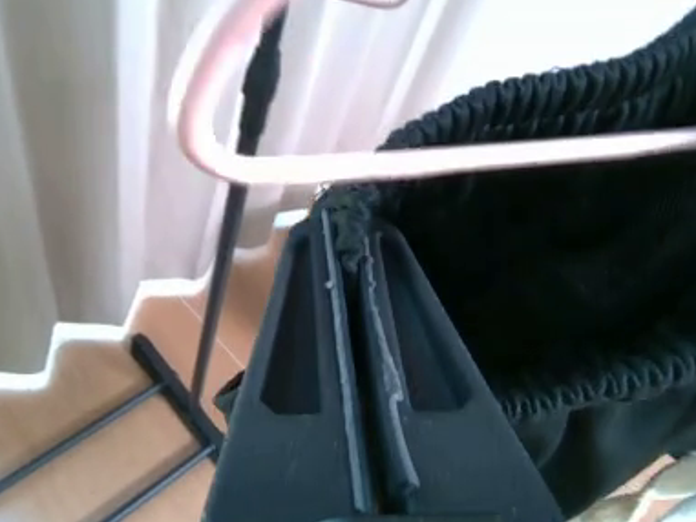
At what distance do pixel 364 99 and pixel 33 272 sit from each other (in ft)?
2.83

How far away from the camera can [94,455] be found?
105.5cm

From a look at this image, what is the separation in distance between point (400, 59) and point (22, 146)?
94.5cm

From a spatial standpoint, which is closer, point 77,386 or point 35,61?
point 35,61

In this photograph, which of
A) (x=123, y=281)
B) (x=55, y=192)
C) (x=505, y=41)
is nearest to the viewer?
(x=55, y=192)

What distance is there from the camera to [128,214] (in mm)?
990

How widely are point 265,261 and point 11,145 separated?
0.77 metres

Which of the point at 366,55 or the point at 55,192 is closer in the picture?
the point at 55,192

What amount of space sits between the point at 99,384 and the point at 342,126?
0.81m

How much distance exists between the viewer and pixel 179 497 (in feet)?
3.45

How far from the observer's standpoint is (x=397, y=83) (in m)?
1.56

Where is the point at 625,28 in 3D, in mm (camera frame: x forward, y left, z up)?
(1313, -591, 500)

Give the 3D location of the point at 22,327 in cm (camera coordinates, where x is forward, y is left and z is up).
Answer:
(97.4, 55.8, -11.4)

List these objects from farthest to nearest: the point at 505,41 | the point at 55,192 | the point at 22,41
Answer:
1. the point at 505,41
2. the point at 55,192
3. the point at 22,41

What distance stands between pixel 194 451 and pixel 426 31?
109.7cm

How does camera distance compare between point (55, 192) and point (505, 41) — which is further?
point (505, 41)

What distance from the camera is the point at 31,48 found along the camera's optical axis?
2.337ft

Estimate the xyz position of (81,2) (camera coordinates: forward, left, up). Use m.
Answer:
(0.676, 0.316, 0.307)

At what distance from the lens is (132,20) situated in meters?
0.71

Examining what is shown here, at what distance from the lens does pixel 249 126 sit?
0.61 meters

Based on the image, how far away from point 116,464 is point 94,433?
0.250 ft

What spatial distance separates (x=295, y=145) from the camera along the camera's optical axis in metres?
1.23

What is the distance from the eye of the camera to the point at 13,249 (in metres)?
0.86
